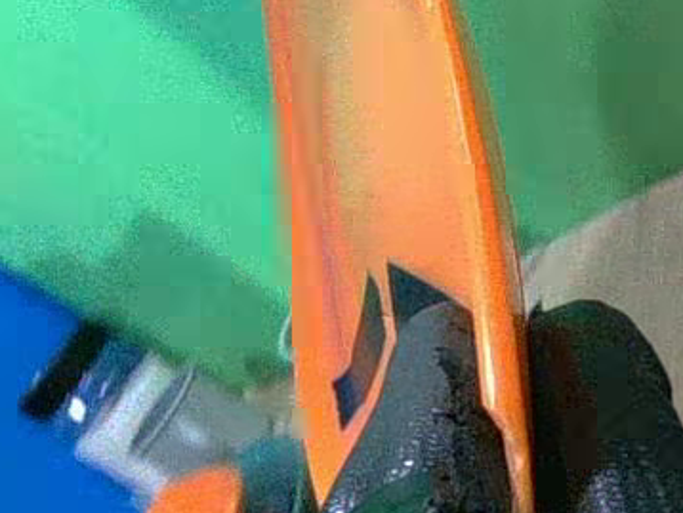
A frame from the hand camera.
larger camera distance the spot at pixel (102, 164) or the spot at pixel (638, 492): the spot at pixel (102, 164)
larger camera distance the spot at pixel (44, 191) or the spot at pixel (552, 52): the spot at pixel (44, 191)
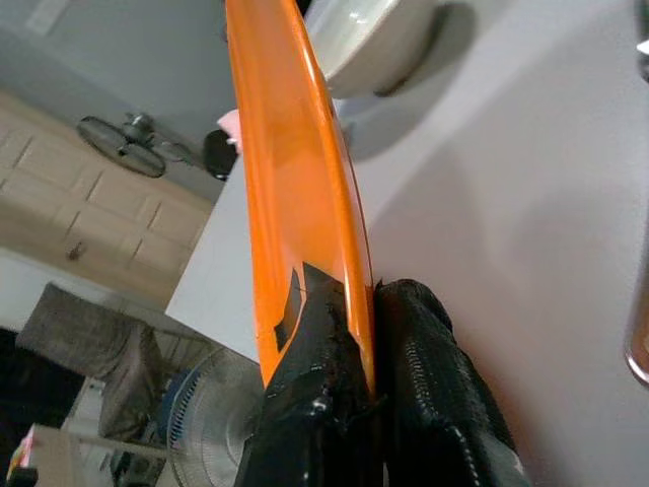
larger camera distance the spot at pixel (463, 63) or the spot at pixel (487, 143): the spot at pixel (463, 63)
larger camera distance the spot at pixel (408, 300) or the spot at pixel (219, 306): the spot at pixel (219, 306)
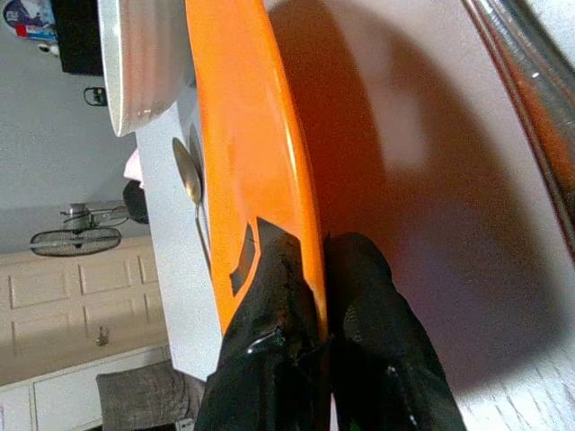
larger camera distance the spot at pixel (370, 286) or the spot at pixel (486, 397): the spot at pixel (486, 397)
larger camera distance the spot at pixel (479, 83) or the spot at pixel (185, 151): the spot at pixel (185, 151)
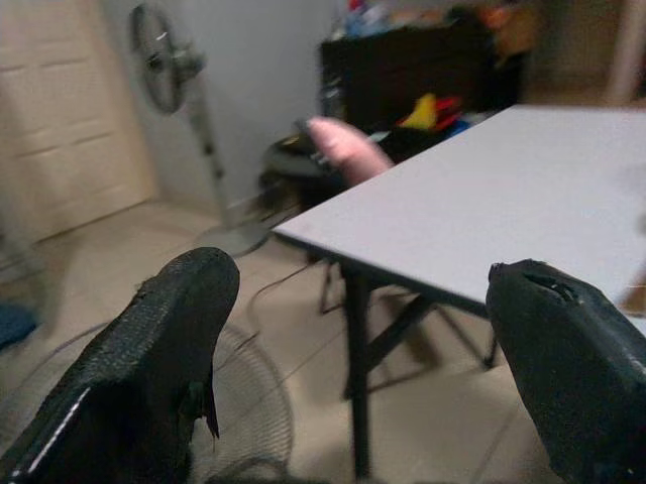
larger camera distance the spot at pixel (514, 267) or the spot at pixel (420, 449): the spot at pixel (420, 449)
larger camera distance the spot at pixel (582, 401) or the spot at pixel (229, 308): the spot at pixel (229, 308)
